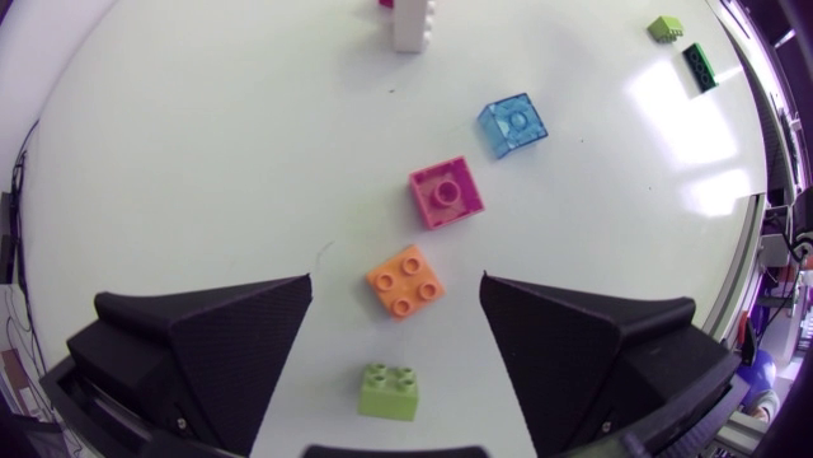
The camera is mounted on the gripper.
**Question:** Let's figure out how wide the orange small brick located at 405,280 is. Answer in inches.
**Answer:** 1.3

**Question:** How far apart, point to point, are the lime small brick located at 390,389 and the red small brick located at 446,192 in inches?
**Answer:** 4.4

